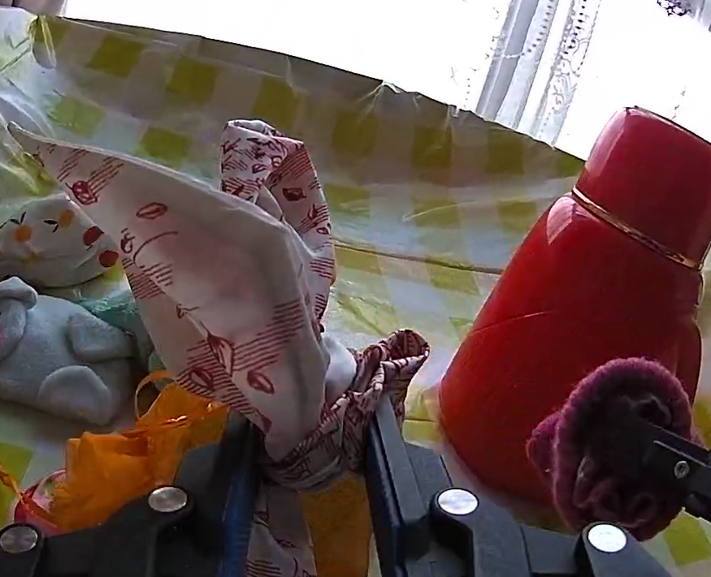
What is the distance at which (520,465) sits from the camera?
10.40 inches

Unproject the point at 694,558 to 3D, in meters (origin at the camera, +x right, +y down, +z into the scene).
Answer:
(0.245, 0.190, 0.256)

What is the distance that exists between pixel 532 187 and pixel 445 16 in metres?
0.29

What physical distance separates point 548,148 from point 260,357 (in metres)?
0.70

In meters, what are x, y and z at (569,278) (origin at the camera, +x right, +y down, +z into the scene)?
(0.110, -0.004, 0.242)

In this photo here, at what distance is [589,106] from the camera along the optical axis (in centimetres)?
72.5

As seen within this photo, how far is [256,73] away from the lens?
578mm

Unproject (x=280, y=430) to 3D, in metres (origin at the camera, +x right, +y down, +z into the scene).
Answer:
(-0.014, 0.027, 0.091)

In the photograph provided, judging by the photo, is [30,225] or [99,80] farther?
[99,80]

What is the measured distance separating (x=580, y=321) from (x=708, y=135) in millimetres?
832

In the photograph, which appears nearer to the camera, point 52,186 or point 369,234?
point 52,186

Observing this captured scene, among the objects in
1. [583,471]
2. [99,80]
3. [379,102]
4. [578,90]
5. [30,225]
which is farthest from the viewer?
[578,90]

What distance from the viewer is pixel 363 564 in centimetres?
19.7

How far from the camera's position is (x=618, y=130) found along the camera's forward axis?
23.3 cm

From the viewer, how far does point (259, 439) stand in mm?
99

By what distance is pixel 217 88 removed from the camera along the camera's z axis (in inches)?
22.22

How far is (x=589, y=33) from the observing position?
0.65 metres

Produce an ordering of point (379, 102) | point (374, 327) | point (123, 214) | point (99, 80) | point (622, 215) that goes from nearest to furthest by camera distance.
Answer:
point (123, 214) → point (622, 215) → point (374, 327) → point (99, 80) → point (379, 102)

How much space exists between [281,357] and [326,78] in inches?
23.24

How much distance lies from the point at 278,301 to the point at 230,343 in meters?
0.01

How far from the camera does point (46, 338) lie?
0.23m

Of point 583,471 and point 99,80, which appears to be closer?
point 583,471

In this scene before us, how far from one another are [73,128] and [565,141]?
28.25 inches
